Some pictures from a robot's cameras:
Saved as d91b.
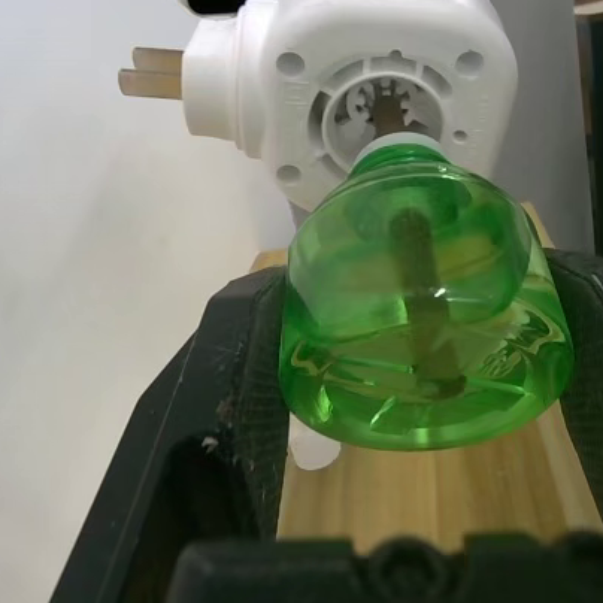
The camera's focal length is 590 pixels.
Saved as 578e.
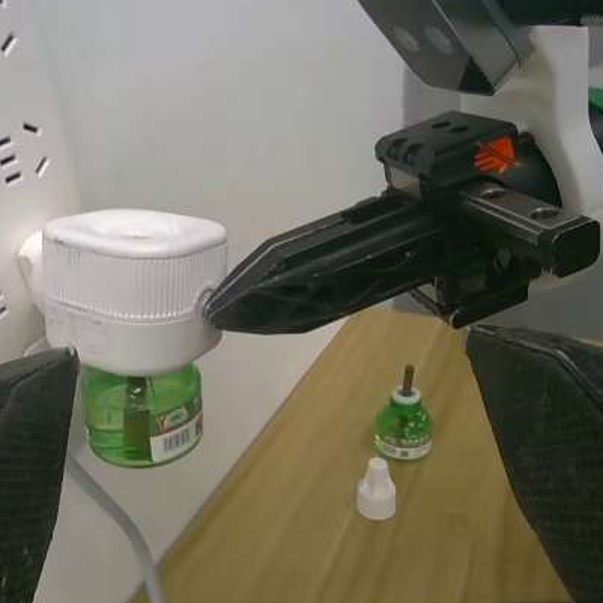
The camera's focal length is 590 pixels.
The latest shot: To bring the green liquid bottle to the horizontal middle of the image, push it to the right.
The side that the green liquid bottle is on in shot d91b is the right.
